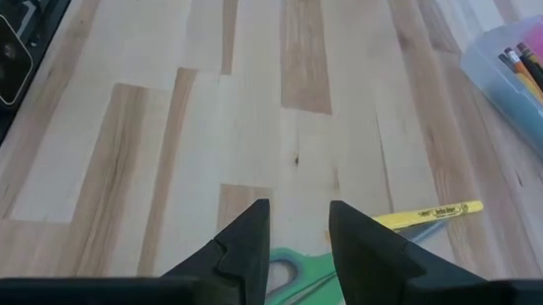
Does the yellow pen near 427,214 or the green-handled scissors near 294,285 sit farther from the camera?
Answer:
the yellow pen
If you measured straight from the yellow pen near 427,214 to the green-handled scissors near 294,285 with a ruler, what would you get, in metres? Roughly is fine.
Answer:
0.12 m
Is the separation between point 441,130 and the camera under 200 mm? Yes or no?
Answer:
no
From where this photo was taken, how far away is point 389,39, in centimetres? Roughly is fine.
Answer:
35 cm
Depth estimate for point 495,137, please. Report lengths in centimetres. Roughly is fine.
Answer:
31 cm
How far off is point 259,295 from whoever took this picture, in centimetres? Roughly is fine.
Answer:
8 cm
